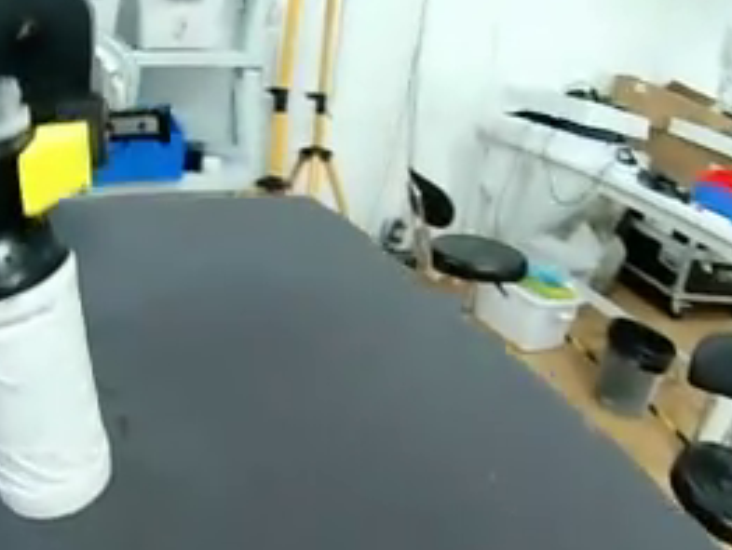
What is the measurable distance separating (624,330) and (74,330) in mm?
2057

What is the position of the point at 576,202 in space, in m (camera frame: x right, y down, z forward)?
(1.129, -0.427, 3.029)

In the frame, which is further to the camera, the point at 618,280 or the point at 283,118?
the point at 618,280

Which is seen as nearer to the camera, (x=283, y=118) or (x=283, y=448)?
(x=283, y=448)

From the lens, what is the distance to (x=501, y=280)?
1.689 m

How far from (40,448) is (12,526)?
0.164 ft

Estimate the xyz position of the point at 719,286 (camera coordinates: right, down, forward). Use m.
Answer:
(2.132, -0.050, 3.111)

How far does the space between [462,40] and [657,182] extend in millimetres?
1167

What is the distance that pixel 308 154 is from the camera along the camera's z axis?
2.110 m

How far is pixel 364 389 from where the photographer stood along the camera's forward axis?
0.379 m

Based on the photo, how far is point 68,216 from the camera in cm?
67.1

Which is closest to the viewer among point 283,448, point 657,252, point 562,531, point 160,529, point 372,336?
point 160,529

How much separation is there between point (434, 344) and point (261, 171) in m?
1.663

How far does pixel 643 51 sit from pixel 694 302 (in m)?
1.506

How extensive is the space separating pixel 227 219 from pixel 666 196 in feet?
5.422

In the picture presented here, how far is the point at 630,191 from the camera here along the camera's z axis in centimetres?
183.5

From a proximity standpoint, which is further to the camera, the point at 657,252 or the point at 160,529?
the point at 657,252

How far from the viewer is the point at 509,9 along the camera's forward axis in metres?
2.637

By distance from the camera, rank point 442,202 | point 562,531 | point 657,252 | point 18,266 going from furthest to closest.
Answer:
point 657,252, point 442,202, point 562,531, point 18,266

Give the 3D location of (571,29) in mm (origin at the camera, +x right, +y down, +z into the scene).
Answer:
(1098, -1349, 2826)

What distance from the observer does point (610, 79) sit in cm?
306.3

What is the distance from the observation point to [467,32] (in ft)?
8.504

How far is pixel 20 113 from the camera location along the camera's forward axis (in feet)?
0.606
